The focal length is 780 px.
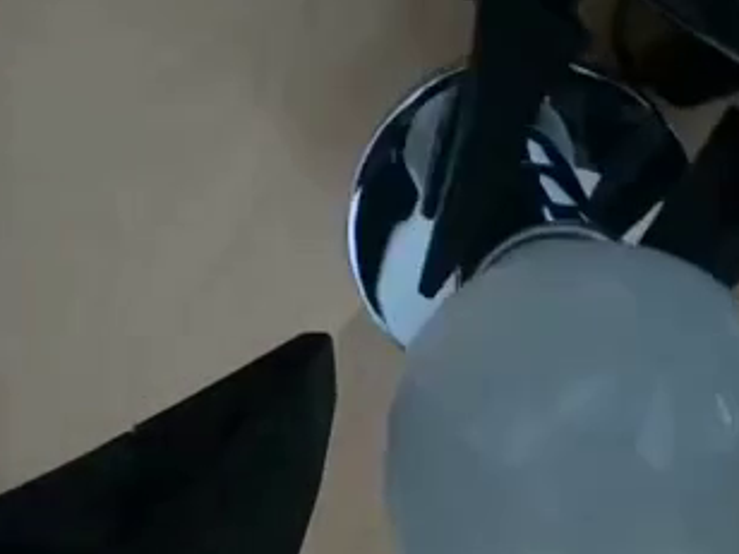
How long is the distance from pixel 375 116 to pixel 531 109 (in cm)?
8.2

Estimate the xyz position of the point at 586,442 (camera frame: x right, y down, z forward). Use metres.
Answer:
(0.027, 0.021, 0.095)

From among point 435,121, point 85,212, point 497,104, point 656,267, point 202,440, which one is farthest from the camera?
point 85,212

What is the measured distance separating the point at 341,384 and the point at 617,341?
0.157 meters

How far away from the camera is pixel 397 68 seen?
0.709 ft

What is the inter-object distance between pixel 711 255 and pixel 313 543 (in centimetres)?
16.8

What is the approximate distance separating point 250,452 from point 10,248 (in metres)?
0.183

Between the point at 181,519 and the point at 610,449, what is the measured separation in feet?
0.166

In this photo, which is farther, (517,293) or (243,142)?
(243,142)

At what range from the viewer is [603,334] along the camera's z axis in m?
0.098

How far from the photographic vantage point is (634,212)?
19.6 centimetres

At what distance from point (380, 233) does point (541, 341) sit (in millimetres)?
121

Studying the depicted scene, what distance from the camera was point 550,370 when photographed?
98 millimetres

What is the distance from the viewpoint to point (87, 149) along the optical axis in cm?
23.2

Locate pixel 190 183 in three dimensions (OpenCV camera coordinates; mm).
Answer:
(-50, -27, 232)

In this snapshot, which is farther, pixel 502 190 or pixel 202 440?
pixel 502 190

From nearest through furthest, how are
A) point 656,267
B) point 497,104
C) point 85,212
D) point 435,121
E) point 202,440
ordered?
point 202,440 → point 656,267 → point 497,104 → point 435,121 → point 85,212

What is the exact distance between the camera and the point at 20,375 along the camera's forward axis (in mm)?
255

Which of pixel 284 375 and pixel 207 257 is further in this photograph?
pixel 207 257

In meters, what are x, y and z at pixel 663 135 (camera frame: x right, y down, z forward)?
(0.078, -0.038, 0.197)

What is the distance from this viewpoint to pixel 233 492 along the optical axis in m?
0.083

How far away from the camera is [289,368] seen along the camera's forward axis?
0.098 meters

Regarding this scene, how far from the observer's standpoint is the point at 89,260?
24.2 cm
